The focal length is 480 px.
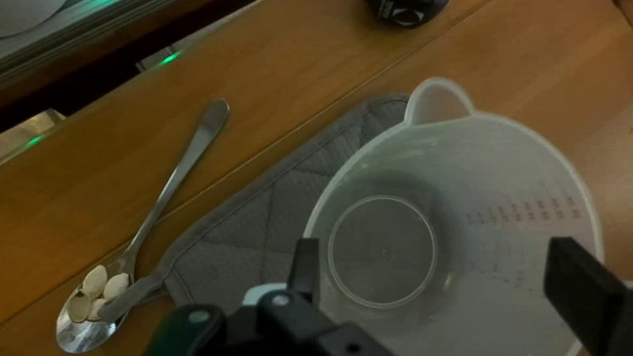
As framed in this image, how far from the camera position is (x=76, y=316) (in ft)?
0.92

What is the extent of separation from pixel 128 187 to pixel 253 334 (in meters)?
0.22

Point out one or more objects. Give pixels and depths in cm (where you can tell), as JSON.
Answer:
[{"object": "potholder", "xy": [239, 248], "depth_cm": 30.5}, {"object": "spoon", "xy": [170, 182], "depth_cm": 30.5}, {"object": "jug", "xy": [482, 221]}]

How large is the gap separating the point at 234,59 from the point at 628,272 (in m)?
0.32

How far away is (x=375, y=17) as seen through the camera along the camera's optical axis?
336 mm

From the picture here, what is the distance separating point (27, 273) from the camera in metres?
0.30

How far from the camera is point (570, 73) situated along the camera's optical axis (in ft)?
1.14

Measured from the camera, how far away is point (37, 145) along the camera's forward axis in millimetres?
305

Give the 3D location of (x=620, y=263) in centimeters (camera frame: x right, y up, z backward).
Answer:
(22.2, -6.2, -33.6)

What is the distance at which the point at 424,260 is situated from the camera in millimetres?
308

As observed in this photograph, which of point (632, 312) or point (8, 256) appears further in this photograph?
point (8, 256)

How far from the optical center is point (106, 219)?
0.30m

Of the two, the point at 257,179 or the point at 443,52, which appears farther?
the point at 443,52

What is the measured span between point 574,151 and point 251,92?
0.23 metres

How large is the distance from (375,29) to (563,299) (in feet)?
0.79

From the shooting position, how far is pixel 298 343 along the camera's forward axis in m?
0.10

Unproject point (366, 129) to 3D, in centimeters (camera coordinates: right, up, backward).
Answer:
(3.4, 3.2, -32.2)

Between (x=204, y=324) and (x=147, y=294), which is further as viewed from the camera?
(x=147, y=294)
